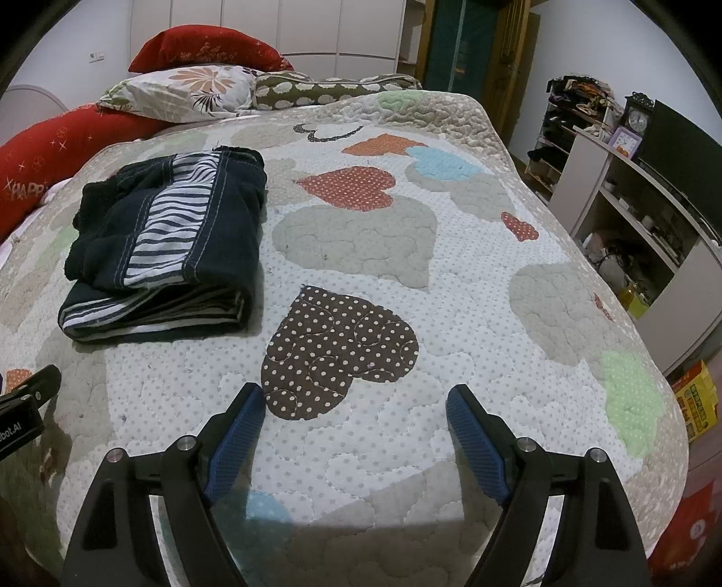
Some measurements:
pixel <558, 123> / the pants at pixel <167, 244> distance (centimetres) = 223.1
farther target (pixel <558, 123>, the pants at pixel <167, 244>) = pixel <558, 123>
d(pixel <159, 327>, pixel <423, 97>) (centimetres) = 50.4
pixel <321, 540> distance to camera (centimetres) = 7.5
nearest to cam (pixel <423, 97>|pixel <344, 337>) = pixel <344, 337>
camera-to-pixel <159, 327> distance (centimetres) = 12.0
